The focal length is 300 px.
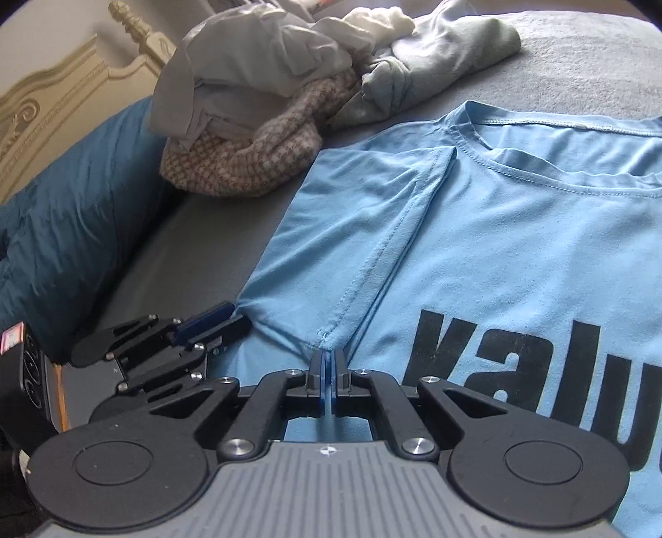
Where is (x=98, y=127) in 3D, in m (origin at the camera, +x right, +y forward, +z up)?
(-0.646, 0.600, 0.440)

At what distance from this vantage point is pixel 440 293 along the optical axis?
0.524 ft

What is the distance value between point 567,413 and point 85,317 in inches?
28.64

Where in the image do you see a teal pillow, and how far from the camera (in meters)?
(70, 231), 0.445 meters

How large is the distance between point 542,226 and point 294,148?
0.261m

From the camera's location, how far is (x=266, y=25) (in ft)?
1.005

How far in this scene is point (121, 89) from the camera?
0.841 meters

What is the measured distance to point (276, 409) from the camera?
76 millimetres

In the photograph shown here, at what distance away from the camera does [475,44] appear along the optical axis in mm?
256

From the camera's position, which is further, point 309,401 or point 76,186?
point 76,186

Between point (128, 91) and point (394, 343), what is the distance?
4.494ft

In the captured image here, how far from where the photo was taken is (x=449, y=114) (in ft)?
0.750

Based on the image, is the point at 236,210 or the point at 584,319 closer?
the point at 584,319

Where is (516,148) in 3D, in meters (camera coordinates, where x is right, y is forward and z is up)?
(0.140, 0.183, 0.101)

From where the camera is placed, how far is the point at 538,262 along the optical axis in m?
0.136

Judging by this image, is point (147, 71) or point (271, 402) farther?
point (147, 71)

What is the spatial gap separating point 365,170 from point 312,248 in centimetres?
8.7

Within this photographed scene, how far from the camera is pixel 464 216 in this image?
0.586 feet
